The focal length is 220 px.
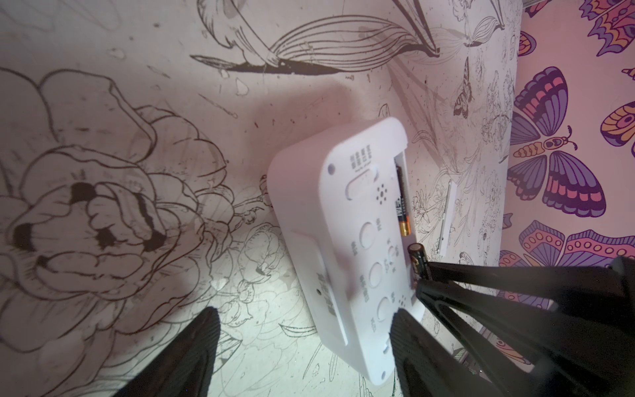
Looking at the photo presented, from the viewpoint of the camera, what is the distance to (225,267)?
0.373 feet

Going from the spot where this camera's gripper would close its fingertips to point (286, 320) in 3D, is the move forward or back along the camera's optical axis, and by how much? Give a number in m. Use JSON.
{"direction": "forward", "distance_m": 0.046}

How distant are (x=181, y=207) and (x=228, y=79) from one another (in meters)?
0.06

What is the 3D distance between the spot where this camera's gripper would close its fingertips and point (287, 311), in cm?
5.1

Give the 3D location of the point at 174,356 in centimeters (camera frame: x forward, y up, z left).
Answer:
(6.8, -4.6, 4.0)

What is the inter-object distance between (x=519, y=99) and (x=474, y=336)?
0.69 meters

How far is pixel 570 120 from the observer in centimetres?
50.0

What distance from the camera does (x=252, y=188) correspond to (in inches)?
4.73

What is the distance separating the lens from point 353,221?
0.335 feet

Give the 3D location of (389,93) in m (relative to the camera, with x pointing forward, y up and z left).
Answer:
(0.197, 0.084, -0.073)

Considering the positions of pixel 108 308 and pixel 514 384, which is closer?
pixel 108 308

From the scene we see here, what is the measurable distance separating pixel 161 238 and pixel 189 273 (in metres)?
0.02

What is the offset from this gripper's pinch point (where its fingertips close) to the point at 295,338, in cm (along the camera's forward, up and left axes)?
(5.2, -3.9, 0.7)

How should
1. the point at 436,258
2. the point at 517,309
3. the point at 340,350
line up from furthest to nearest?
the point at 436,258 > the point at 340,350 > the point at 517,309

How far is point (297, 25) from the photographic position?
13.1 centimetres

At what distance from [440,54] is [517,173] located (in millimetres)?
504

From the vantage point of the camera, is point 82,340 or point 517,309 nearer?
point 82,340

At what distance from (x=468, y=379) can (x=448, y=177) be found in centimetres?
29.0

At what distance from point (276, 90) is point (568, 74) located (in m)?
0.75

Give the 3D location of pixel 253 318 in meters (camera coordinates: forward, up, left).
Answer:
(0.126, -0.065, 0.030)

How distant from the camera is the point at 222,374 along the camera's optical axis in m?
0.12

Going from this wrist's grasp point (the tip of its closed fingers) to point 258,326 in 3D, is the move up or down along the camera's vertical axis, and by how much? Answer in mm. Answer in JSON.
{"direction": "down", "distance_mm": 21}

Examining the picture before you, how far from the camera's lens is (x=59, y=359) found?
0.08 meters

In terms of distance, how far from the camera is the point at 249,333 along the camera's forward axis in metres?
0.12

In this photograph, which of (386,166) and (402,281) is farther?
(402,281)

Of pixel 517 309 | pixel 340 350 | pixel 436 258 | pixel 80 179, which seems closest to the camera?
pixel 80 179

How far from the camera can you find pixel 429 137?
0.838ft
